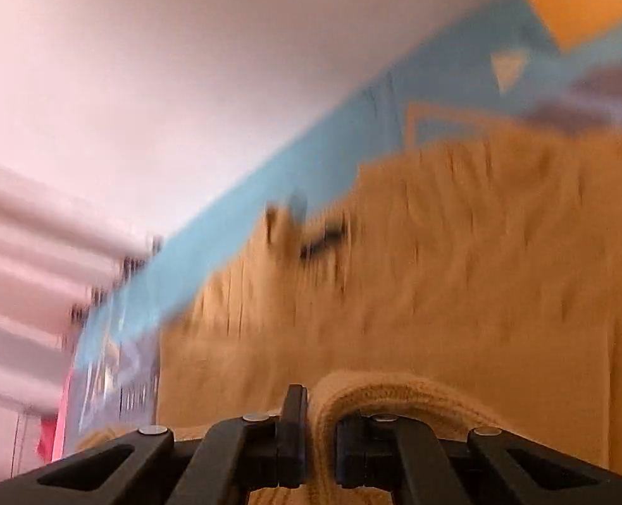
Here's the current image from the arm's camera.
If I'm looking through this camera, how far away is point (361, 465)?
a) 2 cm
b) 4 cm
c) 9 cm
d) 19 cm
c)
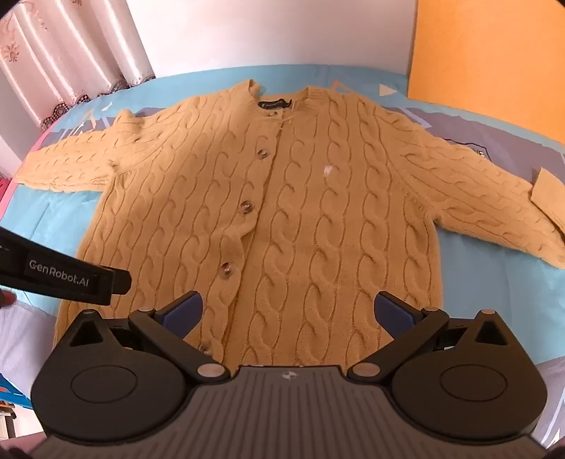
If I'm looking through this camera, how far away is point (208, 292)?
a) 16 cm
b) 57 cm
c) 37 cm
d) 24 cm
d)
